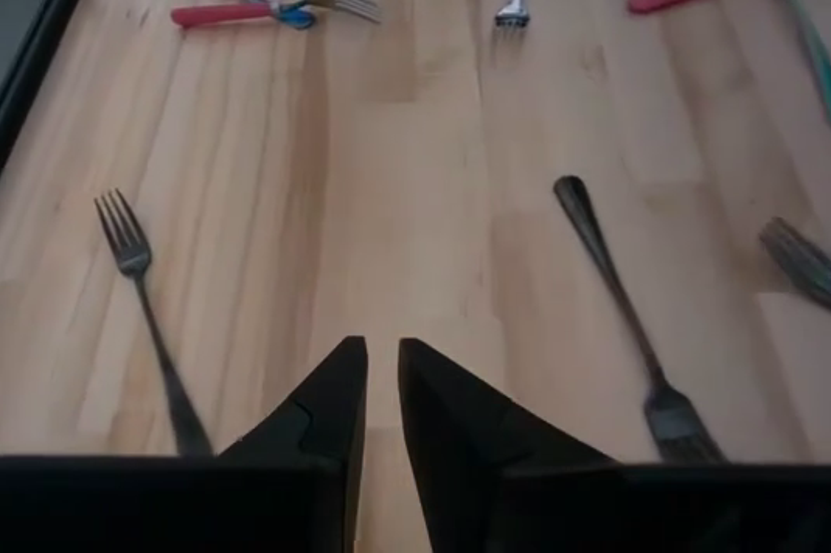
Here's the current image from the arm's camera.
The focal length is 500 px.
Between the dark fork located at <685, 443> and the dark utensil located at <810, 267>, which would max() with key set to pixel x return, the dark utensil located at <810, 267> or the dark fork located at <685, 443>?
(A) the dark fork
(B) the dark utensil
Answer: (B) the dark utensil
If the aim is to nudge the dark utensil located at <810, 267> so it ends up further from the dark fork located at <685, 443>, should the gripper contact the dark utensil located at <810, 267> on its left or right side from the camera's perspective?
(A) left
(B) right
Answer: (A) left
